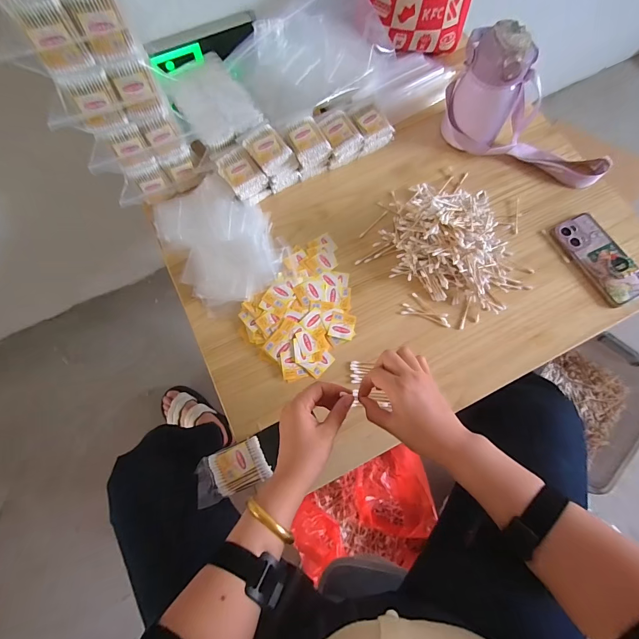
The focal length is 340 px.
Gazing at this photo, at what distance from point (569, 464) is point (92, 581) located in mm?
1276

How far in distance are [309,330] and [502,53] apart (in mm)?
504

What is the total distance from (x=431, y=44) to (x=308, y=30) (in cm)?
26.5

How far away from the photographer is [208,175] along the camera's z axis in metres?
0.597

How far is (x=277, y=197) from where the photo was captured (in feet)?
2.038

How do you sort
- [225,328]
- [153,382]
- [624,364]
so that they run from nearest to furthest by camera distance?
[225,328] < [624,364] < [153,382]

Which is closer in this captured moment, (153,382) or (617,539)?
(617,539)

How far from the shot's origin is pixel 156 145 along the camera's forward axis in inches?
21.41

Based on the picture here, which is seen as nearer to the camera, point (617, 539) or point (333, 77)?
point (617, 539)

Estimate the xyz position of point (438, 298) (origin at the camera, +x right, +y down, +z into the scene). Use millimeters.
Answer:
(192, -33, 550)

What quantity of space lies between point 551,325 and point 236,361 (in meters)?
0.494

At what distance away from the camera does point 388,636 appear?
0.897 ft

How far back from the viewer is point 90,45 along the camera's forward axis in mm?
417

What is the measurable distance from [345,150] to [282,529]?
0.565 meters

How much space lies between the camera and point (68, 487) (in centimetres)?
99.9

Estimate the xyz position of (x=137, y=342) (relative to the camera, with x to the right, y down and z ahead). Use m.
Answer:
(-0.574, 0.071, 1.071)

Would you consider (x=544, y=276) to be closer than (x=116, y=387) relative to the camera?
Yes

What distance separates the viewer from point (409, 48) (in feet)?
2.292

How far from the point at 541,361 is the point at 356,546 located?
0.584m

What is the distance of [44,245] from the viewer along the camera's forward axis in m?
1.078

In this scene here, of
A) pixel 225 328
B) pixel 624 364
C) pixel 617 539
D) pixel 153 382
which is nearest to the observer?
pixel 617 539

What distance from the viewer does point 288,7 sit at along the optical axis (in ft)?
2.119

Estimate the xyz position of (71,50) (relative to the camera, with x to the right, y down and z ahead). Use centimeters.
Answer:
(-30.2, -32.7, 41.1)
